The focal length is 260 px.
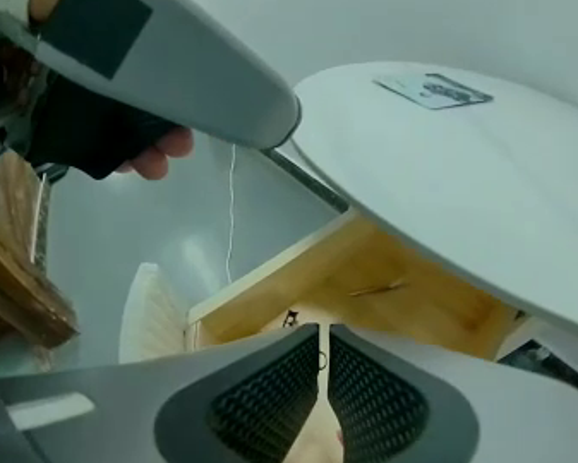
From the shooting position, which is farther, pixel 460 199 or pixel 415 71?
pixel 415 71

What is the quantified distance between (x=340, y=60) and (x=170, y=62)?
2.950ft

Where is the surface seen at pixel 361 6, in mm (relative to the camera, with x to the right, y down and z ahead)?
(192, -663, 578)

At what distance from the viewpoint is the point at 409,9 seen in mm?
478

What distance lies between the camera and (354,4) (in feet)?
1.940

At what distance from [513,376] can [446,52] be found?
706 millimetres

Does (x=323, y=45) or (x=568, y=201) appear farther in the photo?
(x=323, y=45)

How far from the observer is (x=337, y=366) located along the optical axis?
0.324 ft

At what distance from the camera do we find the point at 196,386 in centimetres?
6.6

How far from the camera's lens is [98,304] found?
0.991 m

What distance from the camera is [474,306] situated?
288 millimetres

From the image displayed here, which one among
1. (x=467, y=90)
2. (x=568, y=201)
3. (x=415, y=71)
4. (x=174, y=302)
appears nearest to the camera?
(x=568, y=201)

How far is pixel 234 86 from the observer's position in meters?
0.064

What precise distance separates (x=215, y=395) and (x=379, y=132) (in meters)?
0.202

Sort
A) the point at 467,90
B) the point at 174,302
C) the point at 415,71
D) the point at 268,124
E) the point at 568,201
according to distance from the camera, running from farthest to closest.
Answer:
the point at 415,71 → the point at 467,90 → the point at 174,302 → the point at 568,201 → the point at 268,124

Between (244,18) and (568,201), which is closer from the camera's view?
(568,201)

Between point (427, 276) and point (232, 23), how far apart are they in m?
1.554

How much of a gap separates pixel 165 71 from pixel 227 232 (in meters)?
1.168

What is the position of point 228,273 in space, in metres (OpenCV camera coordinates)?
(-0.243, 0.171, 1.056)

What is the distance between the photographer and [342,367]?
0.311 ft

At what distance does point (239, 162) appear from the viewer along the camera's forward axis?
1550mm

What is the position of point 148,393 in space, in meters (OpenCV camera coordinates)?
(-0.038, 0.043, 0.061)

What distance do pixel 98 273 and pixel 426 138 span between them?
135.9 centimetres
